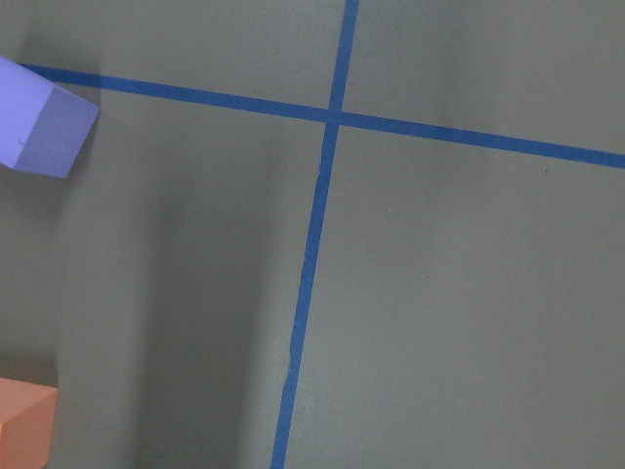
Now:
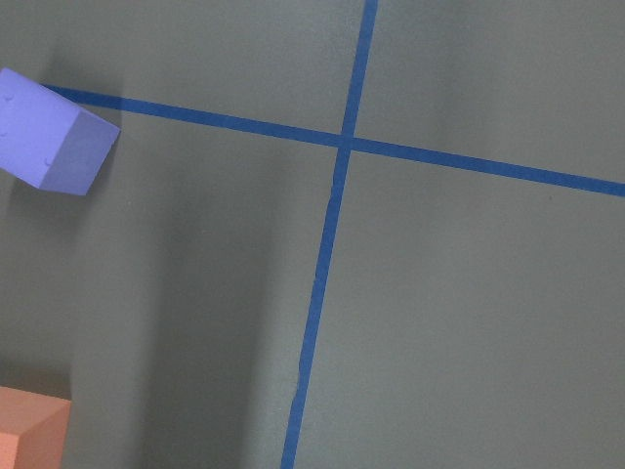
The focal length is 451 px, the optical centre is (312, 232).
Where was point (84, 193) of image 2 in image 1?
[64, 175]
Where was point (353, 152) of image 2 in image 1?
[341, 128]
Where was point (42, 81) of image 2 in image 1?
[18, 60]
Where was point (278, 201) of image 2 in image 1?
[265, 180]
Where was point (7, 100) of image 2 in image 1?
out of view
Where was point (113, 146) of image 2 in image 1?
[93, 126]
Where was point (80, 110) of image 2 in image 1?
[54, 87]
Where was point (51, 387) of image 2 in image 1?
[37, 375]
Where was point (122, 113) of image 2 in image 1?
[101, 91]
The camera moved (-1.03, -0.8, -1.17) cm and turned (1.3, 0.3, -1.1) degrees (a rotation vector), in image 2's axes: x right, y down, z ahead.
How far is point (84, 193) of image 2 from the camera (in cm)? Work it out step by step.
In image 1: (64, 175)
Lens distortion: small
Corrected for the turn = (64, 175) rotated by (-1.3, -0.3, 1.1) degrees = (63, 180)
Disparity in x = 63 - 84 = -21 px
Pixels from centre = 63 - 312 = -249 px
Depth = (focal length * move right - pixels from centre * move ahead) / disparity = (451 * (-1.03) - (-249) * (-1.17)) / (-21) = (-464.53 - 291.33) / (-21) = -755.86 / (-21) = 36.0 cm
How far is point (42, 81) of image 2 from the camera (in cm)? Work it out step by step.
In image 1: (18, 60)
Lens distortion: small
Corrected for the turn = (18, 60) rotated by (-1.3, -0.3, 1.1) degrees = (20, 65)
Disparity in x = 20 - 42 = -22 px
Pixels from centre = 20 - 312 = -292 px
Depth = (focal length * move right - pixels from centre * move ahead) / disparity = (451 * (-1.03) - (-292) * (-1.17)) / (-22) = (-464.53 - 341.64) / (-22) = -806.17 / (-22) = 36.6 cm
